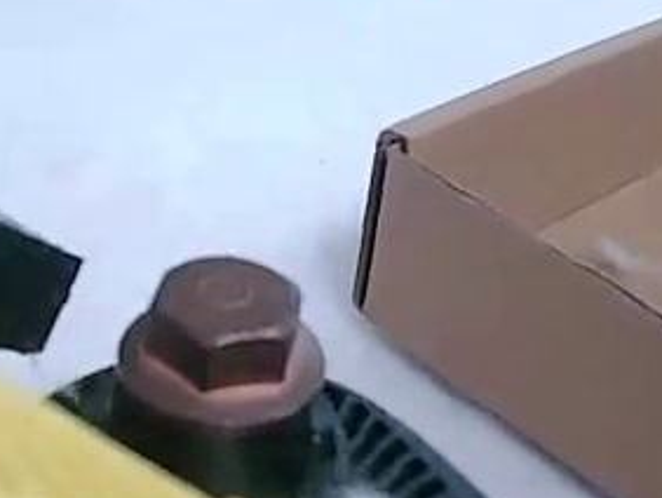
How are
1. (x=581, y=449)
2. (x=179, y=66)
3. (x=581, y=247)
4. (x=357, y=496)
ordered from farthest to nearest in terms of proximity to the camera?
(x=179, y=66), (x=581, y=247), (x=581, y=449), (x=357, y=496)

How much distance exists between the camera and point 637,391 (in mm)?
169

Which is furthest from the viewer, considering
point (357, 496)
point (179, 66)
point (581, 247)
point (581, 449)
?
point (179, 66)

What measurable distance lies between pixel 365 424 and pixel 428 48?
0.244 metres

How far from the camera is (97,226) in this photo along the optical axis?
0.803 ft

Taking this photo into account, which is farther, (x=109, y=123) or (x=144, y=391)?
(x=109, y=123)

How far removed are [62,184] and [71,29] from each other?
0.306ft

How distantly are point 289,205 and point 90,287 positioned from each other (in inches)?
2.25

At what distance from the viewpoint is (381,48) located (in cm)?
33.9

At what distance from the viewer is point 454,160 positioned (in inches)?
8.40

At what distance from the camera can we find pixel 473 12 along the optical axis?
369 millimetres

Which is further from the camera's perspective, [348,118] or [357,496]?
[348,118]

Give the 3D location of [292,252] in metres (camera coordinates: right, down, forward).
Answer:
(-0.009, 0.001, 0.243)

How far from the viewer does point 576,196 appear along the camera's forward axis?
255mm

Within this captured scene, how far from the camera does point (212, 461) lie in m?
0.110

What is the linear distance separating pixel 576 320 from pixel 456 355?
0.031 metres

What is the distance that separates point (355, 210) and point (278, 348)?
5.95 inches

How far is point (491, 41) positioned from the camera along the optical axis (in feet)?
1.146

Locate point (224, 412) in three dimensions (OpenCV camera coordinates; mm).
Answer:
(-11, 17, 108)

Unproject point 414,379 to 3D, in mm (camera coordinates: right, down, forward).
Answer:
(16, 26, 210)

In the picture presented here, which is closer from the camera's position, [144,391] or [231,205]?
[144,391]

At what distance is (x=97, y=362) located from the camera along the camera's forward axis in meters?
0.206

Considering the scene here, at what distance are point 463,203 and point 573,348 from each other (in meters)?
0.030
